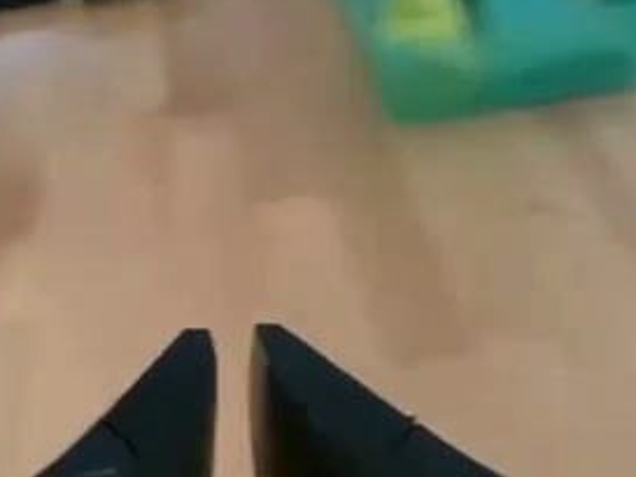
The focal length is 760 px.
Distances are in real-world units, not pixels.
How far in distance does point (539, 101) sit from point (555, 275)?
0.143 meters

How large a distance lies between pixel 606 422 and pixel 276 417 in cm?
31.6

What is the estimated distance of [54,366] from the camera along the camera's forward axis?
1.287 feet

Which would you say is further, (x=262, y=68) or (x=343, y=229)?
(x=262, y=68)

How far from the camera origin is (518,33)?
486 mm

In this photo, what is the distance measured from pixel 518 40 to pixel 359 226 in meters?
0.151

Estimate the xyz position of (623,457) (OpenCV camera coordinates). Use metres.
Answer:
(0.128, 0.094, 0.357)

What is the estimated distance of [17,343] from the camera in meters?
0.403

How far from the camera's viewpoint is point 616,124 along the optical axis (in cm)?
50.5

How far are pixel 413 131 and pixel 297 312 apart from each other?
0.532ft

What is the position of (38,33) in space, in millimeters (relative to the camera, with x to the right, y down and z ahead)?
(-242, -179, 622)

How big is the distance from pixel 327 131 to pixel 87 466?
461mm

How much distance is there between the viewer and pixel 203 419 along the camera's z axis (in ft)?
0.244

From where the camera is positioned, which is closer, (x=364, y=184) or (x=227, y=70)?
(x=364, y=184)

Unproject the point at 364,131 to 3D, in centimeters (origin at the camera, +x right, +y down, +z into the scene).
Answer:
(2.8, -7.0, 51.2)

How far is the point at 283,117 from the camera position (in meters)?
0.526

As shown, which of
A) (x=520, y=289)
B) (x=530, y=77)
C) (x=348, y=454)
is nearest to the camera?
(x=348, y=454)

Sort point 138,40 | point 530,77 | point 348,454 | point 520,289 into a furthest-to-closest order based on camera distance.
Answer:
point 138,40 > point 530,77 > point 520,289 > point 348,454

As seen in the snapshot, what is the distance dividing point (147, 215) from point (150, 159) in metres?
0.054

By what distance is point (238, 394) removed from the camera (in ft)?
1.246

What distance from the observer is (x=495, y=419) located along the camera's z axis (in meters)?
0.369

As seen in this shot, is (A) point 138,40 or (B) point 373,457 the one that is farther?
(A) point 138,40

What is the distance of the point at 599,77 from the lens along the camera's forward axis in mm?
516
